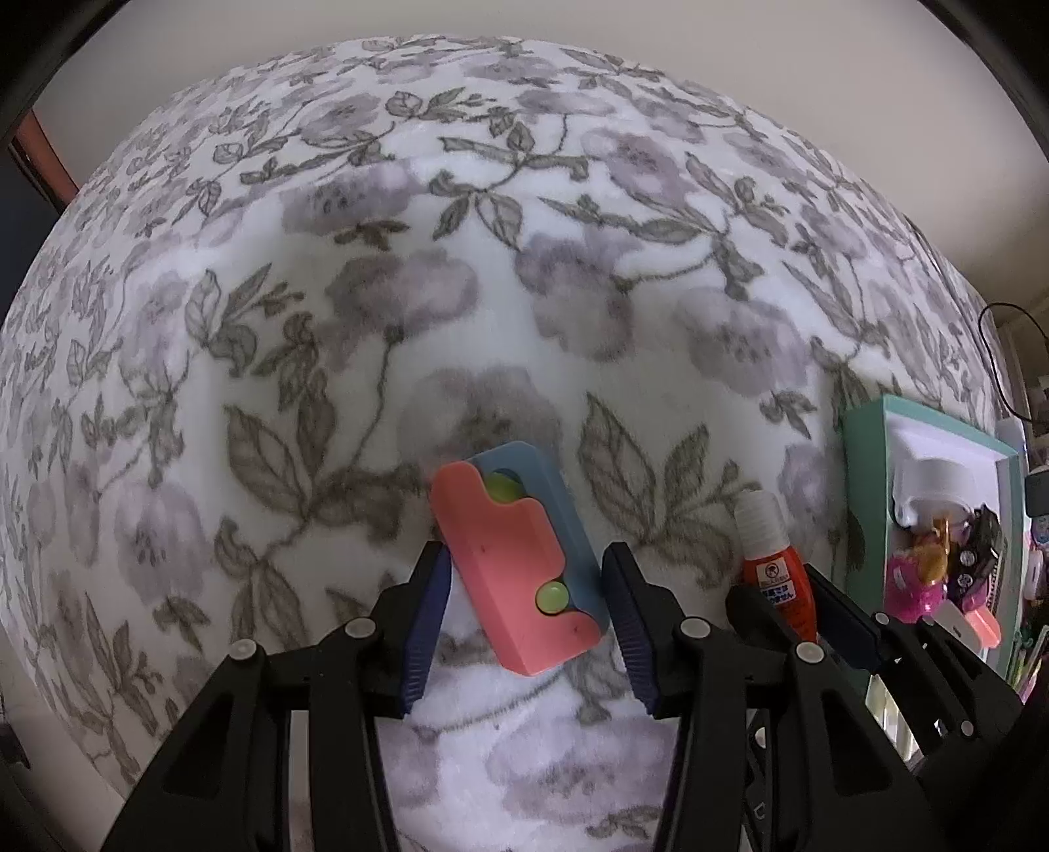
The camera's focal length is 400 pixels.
true width of the pink-and-blue block at pixel (517,563): 4.0 cm
the pink-and-blue block at pixel (517,563) distance from lens: 11.4 cm
depth reading for the flowered blanket at pixel (458,276): 15.8 cm
